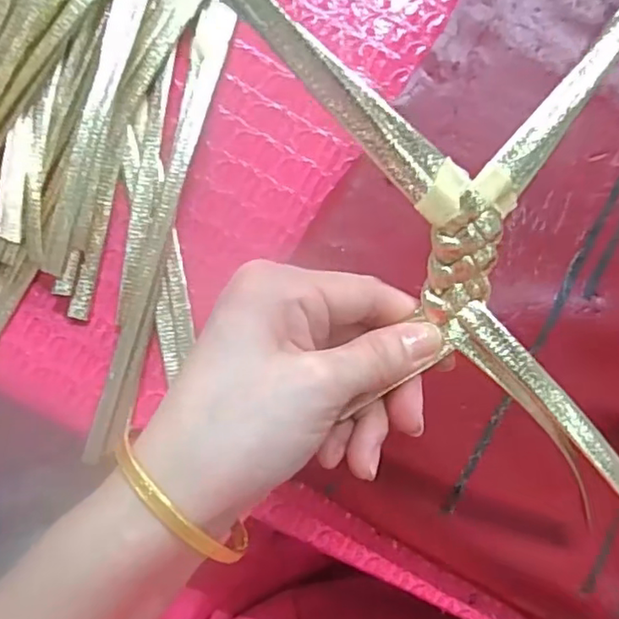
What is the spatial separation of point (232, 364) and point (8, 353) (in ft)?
0.577

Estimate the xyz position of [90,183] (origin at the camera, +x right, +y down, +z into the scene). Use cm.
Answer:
(-9.7, -5.6, 29.5)

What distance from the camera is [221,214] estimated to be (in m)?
0.311

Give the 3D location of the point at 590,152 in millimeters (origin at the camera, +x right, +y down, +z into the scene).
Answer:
(135, -73, 289)

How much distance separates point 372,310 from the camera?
0.205 m

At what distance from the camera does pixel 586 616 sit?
276mm

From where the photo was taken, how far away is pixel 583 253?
0.284 metres

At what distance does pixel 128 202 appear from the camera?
1.009ft

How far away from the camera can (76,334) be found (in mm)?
310

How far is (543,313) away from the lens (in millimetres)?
282

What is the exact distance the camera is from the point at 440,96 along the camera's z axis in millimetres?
290

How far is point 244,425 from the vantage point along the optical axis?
0.172 metres

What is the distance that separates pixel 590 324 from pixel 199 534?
0.662ft

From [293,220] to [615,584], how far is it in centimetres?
22.9

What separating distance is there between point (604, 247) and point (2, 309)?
286 mm

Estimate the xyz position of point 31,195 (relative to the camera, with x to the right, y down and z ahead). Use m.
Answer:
(-0.124, -0.050, 0.298)

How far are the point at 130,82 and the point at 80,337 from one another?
12.3 cm
